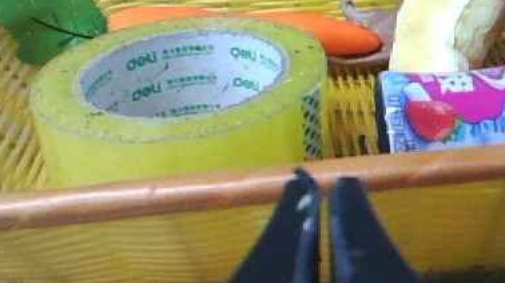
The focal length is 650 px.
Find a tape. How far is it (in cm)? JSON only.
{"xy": [205, 92], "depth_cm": 30.4}
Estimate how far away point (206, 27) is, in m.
0.296
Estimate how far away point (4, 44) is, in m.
0.317
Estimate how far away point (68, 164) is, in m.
0.216
